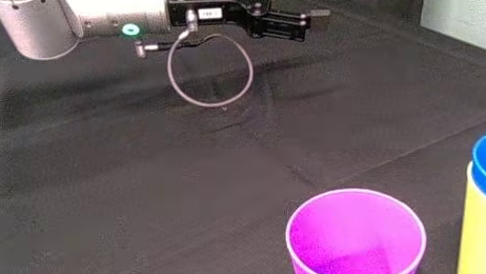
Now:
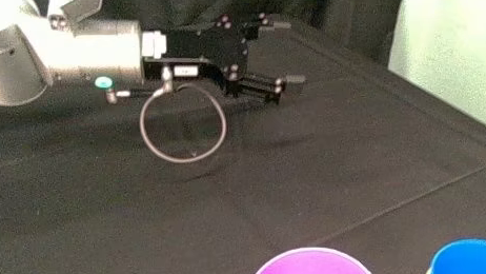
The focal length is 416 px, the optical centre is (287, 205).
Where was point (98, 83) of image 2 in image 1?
[125, 30]
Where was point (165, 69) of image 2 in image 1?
[190, 11]
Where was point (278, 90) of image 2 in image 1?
[303, 23]
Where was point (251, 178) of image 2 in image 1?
[283, 125]
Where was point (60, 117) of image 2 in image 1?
[96, 87]
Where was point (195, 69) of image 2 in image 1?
[219, 10]
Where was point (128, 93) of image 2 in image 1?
[156, 46]
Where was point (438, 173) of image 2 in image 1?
[478, 109]
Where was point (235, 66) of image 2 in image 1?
[258, 4]
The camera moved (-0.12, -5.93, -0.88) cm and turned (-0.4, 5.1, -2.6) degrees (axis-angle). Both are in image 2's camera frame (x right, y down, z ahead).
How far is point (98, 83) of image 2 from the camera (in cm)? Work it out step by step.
Same point in image 1: (125, 30)
Lens distortion: small
Corrected for the turn = (125, 30) rotated by (0.4, -5.1, 2.6) degrees = (89, 11)
Parallax in y = 11 - 83 = -72 px
Pixels from centre = 11 - 205 = -194 px
Depth = (focal length * move down - pixels from centre * move ahead) / parallax = (416 * (-5.93) - (-194) * (-0.88)) / (-72) = (-2466.88 - 170.72) / (-72) = -2637.6 / (-72) = 36.6 cm
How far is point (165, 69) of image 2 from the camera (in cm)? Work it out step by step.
Same point in image 1: (190, 11)
Lens distortion: small
Corrected for the turn = (190, 11) rotated by (0.4, -5.1, 2.6) degrees = (159, -3)
Parallax in y = -3 - 69 = -72 px
Pixels from centre = -3 - 205 = -208 px
Depth = (focal length * move down - pixels from centre * move ahead) / parallax = (416 * (-5.93) - (-208) * (-0.88)) / (-72) = (-2466.88 - 183.04) / (-72) = -2649.92 / (-72) = 36.8 cm
